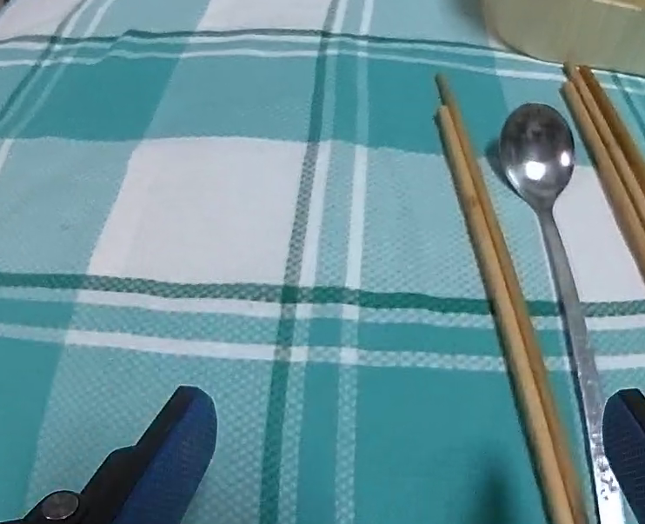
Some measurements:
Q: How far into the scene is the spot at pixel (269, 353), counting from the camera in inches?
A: 6.8
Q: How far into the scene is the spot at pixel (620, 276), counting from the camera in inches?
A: 7.4
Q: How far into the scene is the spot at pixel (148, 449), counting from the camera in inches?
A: 3.6
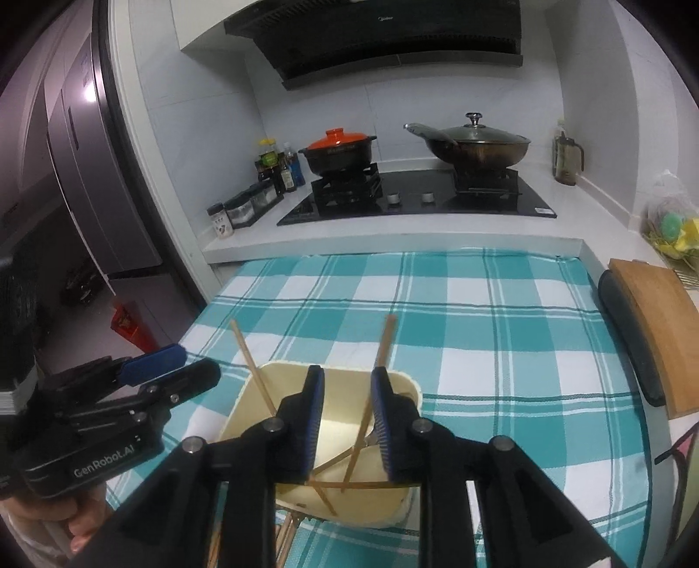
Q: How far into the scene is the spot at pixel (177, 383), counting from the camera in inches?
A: 4.7
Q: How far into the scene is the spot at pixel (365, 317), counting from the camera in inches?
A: 17.6
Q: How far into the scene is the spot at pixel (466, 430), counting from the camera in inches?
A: 10.4
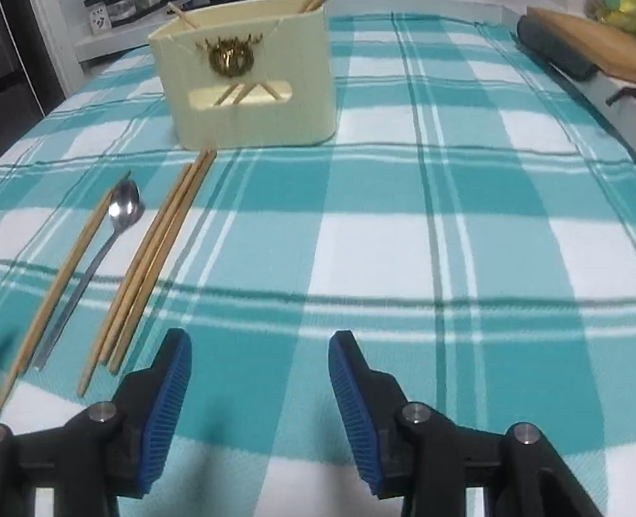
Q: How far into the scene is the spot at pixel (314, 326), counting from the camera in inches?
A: 8.4
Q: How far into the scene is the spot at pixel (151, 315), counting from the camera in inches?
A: 8.7
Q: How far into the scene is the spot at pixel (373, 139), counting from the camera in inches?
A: 13.5
